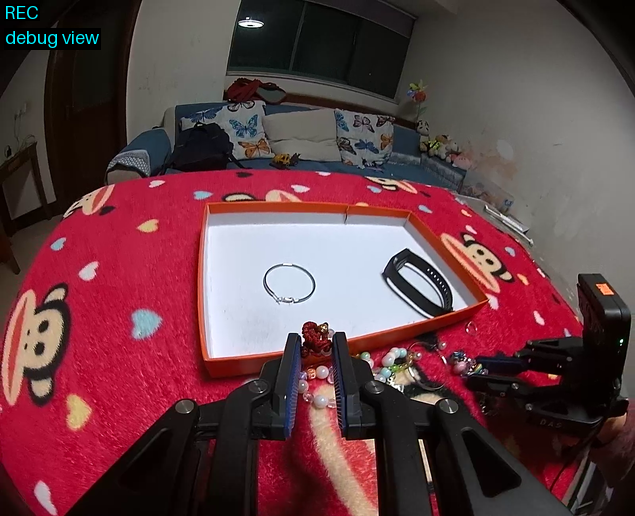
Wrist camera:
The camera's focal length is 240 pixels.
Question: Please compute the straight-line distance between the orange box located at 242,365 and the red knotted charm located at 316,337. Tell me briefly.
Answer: 6 centimeters

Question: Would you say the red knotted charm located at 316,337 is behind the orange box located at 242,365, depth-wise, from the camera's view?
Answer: No

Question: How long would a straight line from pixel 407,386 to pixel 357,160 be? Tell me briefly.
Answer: About 186 centimeters, straight-line.

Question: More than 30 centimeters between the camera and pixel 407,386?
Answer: No

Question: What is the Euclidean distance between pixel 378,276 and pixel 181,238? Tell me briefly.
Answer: Approximately 23 centimeters.

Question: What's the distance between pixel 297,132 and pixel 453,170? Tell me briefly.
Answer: roughly 138 centimeters

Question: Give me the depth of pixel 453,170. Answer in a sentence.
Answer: It's roughly 179 centimeters from the lens.

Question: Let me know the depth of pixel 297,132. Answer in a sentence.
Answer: It's about 155 centimeters away.

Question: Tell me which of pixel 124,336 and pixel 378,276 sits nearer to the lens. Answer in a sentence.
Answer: Pixel 124,336 is closest.

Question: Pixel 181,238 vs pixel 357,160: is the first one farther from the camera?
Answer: No

